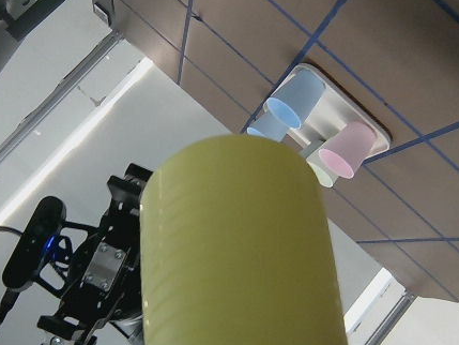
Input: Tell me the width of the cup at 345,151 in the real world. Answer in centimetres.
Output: 6.6
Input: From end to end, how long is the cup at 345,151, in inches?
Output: 3.9
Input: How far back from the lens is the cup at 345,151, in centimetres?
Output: 86.7
